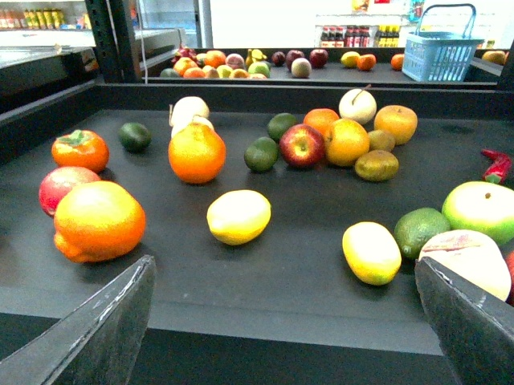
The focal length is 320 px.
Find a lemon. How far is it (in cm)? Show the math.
Pixel: (239, 214)
Edge pixels: (228, 192), (251, 239)
Size in pixels = √((251 − 228)² + (239 − 192)²) = 52 px
True size ≈ 7.0 cm
Depth = focal length × true size ÷ size in pixels = 320 × 7.0 ÷ 52 = 43.1 cm
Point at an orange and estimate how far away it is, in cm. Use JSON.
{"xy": [99, 220], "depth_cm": 35.2}
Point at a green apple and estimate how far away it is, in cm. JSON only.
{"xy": [479, 206], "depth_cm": 37.6}
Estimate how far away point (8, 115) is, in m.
0.67
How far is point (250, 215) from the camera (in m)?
0.41
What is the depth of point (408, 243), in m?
0.37
